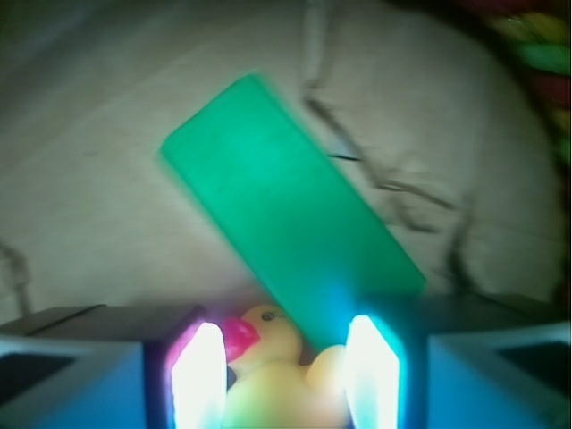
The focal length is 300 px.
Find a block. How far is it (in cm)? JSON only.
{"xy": [286, 224], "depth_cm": 6.2}
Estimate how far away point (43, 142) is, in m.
0.08
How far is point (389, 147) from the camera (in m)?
0.07
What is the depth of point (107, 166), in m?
0.08
